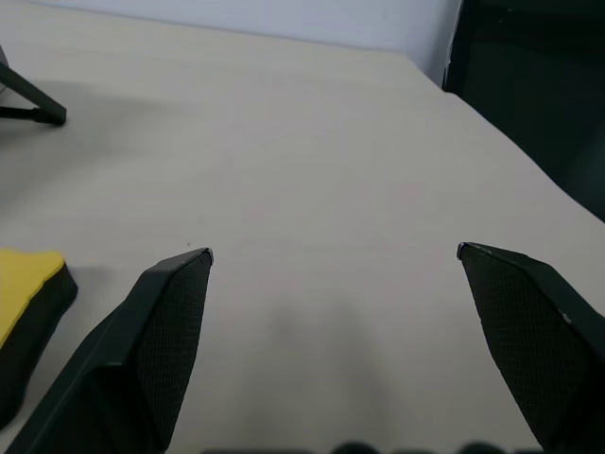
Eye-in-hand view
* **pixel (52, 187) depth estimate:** 21.3 cm
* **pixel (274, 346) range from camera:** 14.2 cm
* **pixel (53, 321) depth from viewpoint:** 14.3 cm
